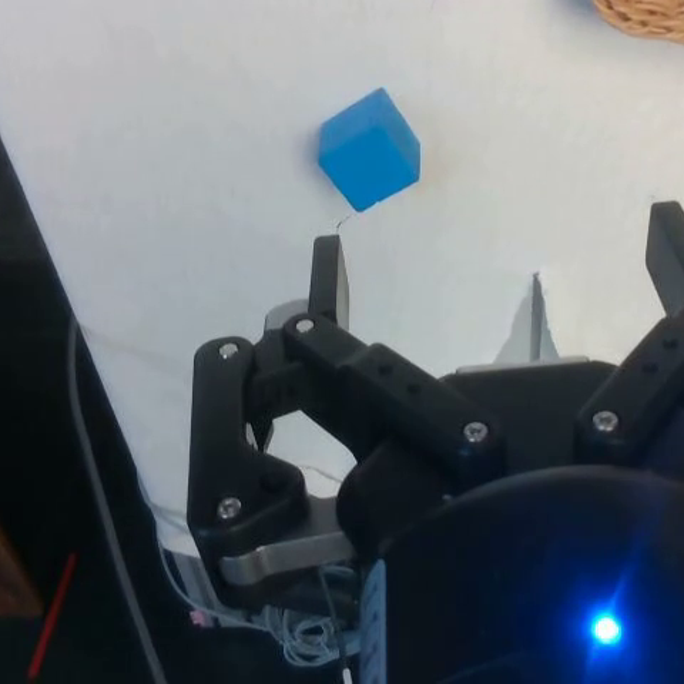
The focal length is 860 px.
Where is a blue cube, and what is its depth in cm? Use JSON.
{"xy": [369, 148], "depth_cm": 55.0}
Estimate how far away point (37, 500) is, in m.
1.225
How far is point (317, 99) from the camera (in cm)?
58.6
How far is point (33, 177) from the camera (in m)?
0.638
